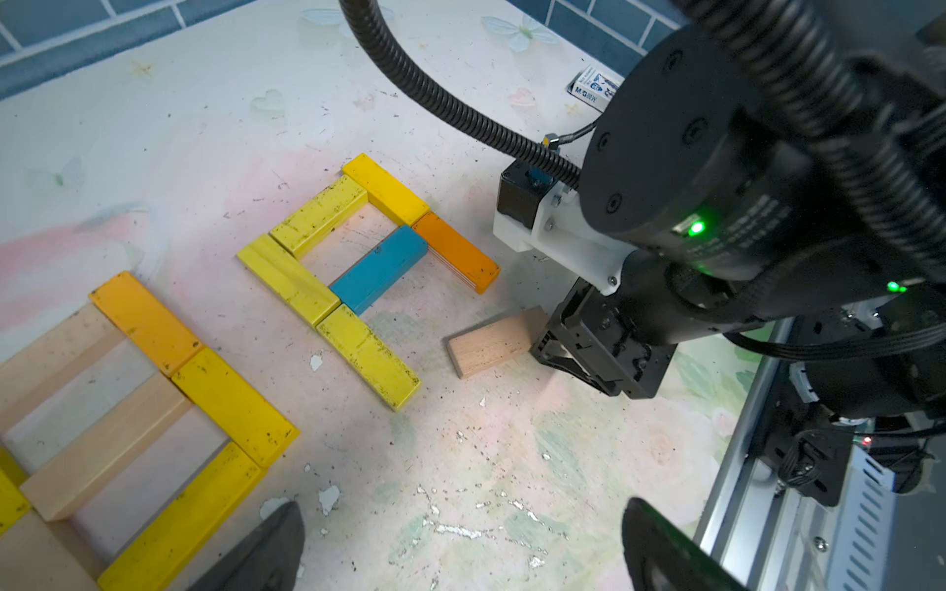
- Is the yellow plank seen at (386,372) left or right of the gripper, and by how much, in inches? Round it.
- 2in to the left
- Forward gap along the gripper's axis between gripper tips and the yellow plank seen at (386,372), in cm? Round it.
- roughly 15cm
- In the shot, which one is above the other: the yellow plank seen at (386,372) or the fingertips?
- the yellow plank seen at (386,372)
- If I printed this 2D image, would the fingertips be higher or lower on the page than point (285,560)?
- higher
